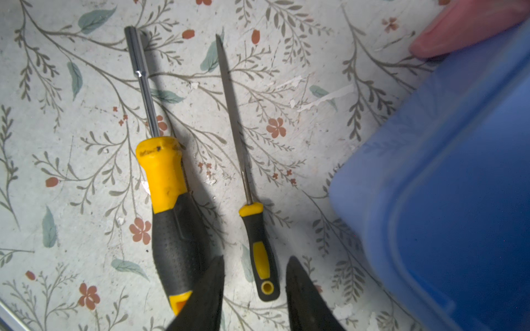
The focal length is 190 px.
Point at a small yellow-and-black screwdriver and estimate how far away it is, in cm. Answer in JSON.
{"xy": [260, 246], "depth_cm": 12.1}
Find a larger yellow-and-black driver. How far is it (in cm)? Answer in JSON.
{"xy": [169, 200], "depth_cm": 11.2}
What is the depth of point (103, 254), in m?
0.141
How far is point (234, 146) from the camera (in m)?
0.134
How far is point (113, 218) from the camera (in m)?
0.140
